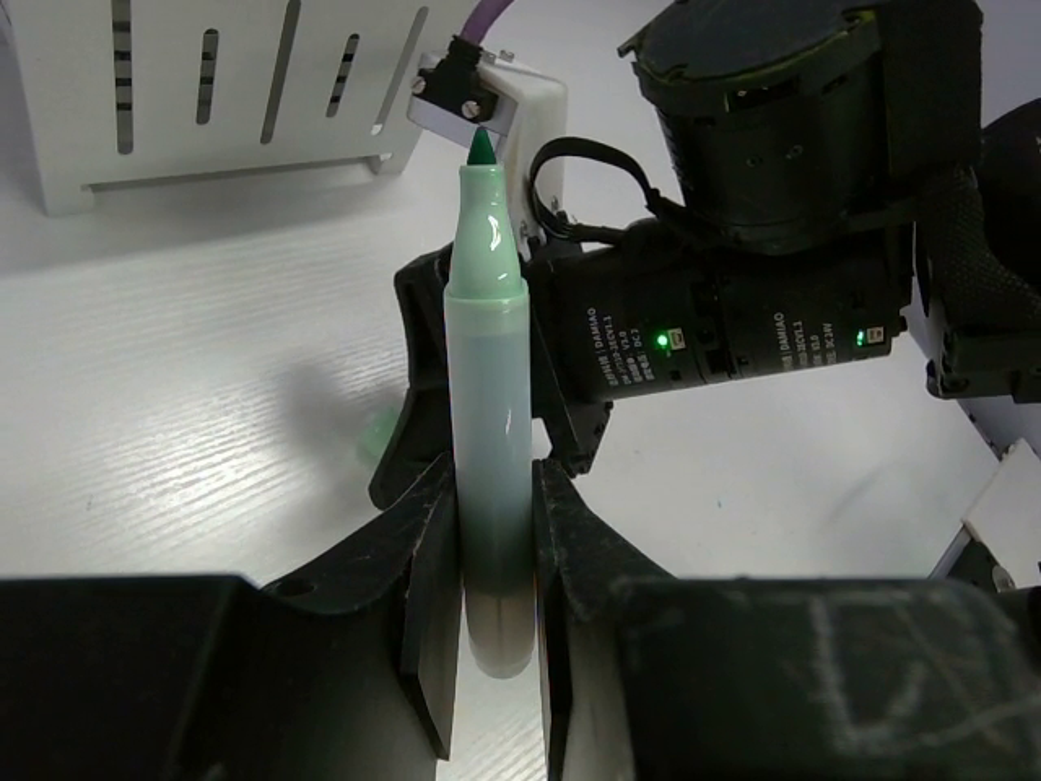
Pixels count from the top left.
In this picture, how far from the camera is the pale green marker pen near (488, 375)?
around 10.5 centimeters
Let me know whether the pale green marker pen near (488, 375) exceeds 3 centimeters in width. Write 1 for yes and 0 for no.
0
